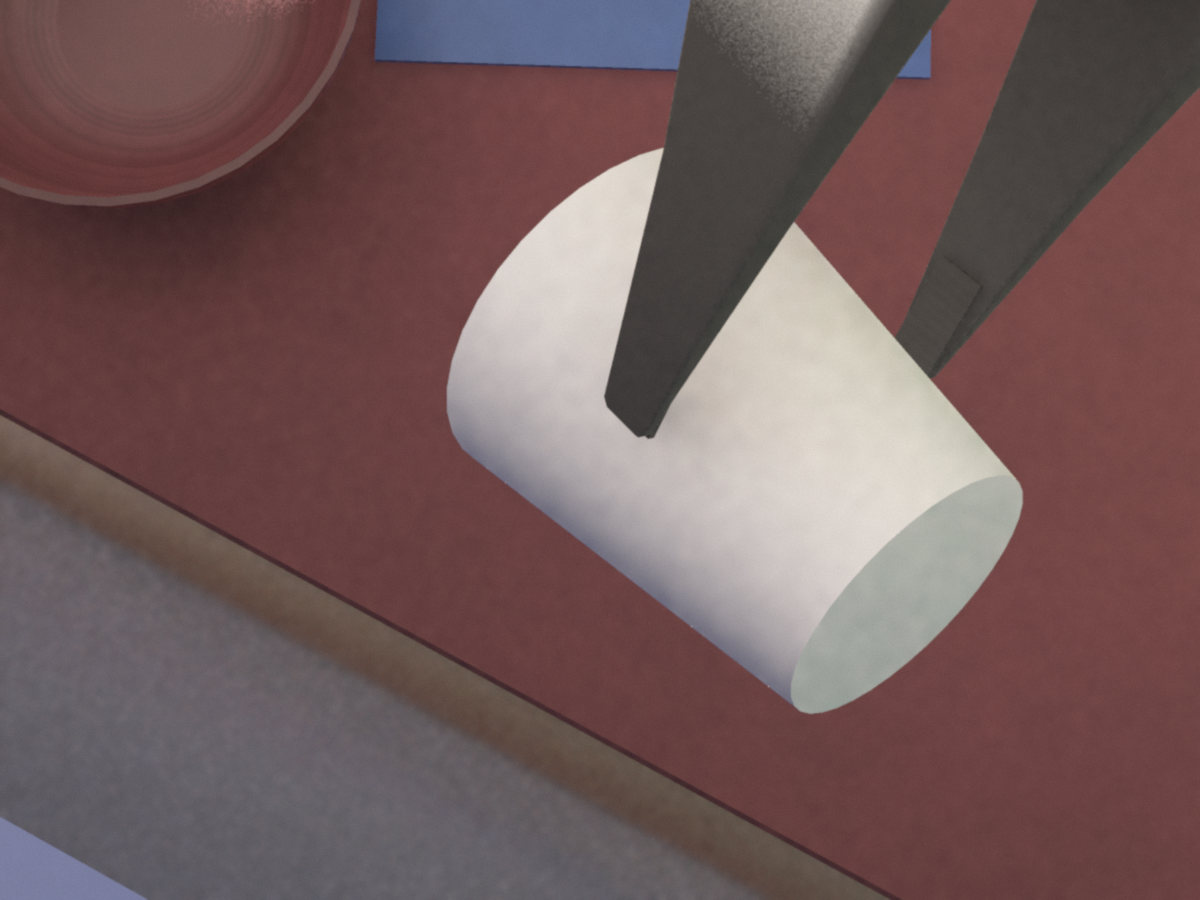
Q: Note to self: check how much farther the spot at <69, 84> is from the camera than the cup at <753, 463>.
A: 29.9 cm
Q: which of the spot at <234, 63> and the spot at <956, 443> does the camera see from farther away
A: The spot at <234, 63>
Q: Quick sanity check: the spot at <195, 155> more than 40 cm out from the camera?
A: Yep
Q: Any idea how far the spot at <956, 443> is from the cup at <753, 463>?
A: 4.0 cm
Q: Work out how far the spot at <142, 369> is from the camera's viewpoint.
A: 62.3 cm
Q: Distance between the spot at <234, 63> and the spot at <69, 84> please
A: 6.0 cm
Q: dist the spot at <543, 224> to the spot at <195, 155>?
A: 29.8 cm
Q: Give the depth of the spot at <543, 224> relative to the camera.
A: 35.5 cm
